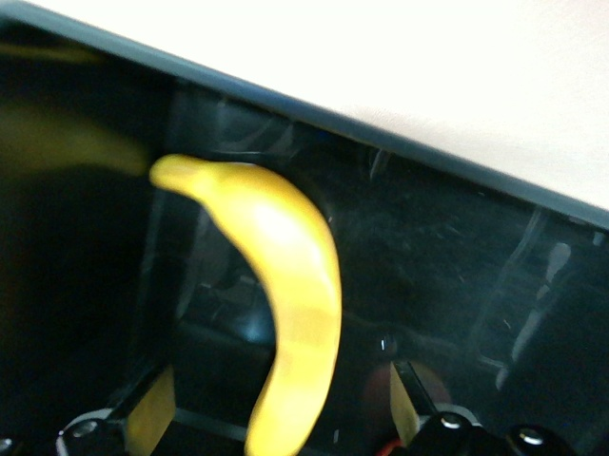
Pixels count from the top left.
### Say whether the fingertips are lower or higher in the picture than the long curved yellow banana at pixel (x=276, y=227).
lower

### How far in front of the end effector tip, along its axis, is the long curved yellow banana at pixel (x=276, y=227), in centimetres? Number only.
0.7

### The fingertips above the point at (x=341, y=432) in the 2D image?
yes

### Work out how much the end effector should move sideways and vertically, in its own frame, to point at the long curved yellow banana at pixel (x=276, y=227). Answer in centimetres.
left by 0.4; up by 6.4

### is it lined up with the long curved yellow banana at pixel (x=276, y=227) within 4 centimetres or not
no

